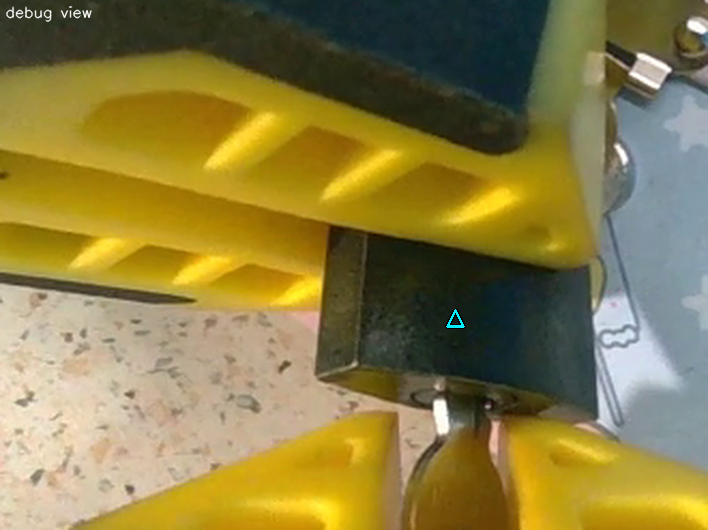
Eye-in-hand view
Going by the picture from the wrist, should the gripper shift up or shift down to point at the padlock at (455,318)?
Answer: Up.
